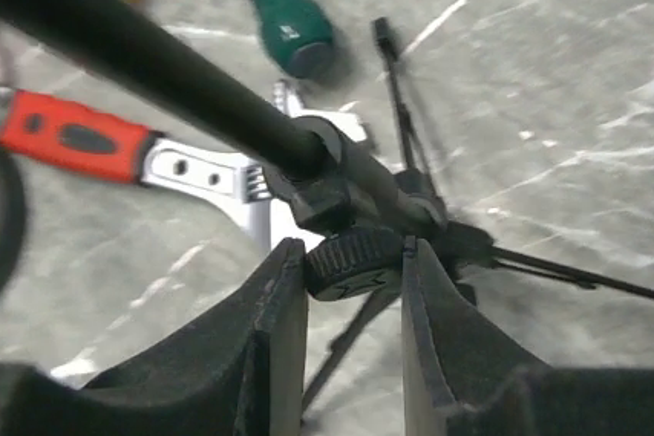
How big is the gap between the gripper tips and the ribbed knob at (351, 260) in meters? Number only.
0.021
